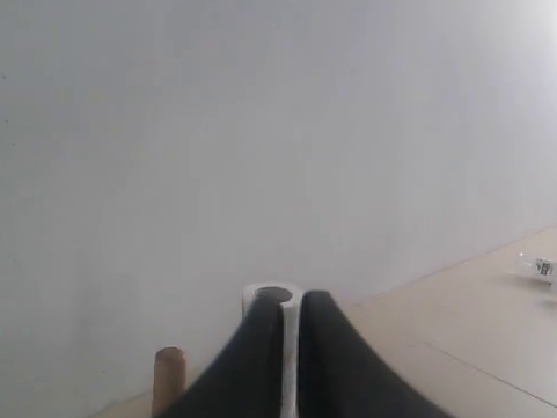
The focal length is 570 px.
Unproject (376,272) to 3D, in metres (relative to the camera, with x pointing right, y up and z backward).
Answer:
(0.220, -0.142, -1.266)

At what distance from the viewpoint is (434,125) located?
1243mm

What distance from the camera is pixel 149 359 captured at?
89.5cm

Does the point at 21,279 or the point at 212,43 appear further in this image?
the point at 212,43

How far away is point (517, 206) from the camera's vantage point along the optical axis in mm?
1665

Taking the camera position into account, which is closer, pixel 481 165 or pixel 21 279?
pixel 21 279

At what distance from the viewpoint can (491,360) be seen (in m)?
1.071

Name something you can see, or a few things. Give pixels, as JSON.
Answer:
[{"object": "printed paper towel roll", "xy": [290, 351]}]

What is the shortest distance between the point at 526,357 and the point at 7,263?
3.014ft

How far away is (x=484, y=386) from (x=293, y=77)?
2.042 feet

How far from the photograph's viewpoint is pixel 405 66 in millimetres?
1113

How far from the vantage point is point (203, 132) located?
0.835 meters

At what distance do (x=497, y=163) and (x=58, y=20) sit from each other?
3.887 ft

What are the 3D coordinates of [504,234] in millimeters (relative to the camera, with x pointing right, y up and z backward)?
(659, -74, -1656)

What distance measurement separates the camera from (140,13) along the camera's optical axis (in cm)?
71.9

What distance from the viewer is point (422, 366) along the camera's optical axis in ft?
3.409

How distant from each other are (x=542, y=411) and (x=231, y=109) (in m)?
0.697

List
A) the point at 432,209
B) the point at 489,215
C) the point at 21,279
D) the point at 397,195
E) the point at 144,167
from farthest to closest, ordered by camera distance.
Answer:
the point at 489,215
the point at 432,209
the point at 397,195
the point at 144,167
the point at 21,279
